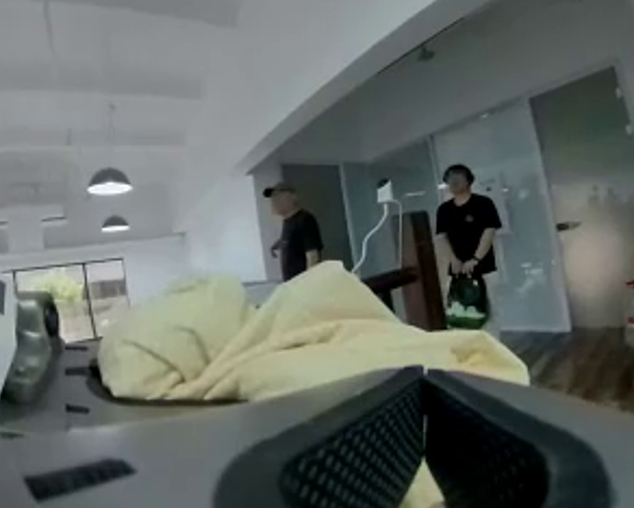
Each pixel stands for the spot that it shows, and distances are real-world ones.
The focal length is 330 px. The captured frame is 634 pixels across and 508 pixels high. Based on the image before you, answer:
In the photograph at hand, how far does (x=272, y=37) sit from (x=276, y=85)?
442 millimetres

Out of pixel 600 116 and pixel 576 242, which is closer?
pixel 600 116

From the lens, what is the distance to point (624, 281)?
1.96 metres

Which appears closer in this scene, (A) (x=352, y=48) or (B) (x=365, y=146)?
(A) (x=352, y=48)

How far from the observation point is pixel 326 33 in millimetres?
1743

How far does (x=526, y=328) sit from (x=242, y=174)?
11.359ft

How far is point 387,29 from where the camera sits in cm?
132.5

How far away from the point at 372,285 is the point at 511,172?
7.609 feet

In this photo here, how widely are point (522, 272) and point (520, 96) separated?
1.77 m

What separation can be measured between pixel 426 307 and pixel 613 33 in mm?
2774

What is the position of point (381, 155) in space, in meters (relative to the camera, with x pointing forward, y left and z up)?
(4.250, -0.816, 1.330)

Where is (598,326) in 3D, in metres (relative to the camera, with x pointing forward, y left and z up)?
(2.212, -2.430, -0.754)

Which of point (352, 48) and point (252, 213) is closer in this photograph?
point (352, 48)

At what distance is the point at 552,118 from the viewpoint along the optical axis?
2252mm

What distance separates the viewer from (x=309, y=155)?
407.8cm

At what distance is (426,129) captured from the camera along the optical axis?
11.464ft

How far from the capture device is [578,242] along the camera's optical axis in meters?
2.26

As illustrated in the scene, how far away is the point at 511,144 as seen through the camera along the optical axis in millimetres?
2659

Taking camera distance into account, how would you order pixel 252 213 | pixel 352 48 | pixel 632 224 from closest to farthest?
pixel 352 48 → pixel 632 224 → pixel 252 213

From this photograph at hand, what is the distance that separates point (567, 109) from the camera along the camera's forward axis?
83.19 inches

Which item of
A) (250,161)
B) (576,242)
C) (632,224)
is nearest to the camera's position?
(632,224)

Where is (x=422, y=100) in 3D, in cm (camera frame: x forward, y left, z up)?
(346.8, -116.1, 181.4)

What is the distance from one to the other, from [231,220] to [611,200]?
423.4 centimetres
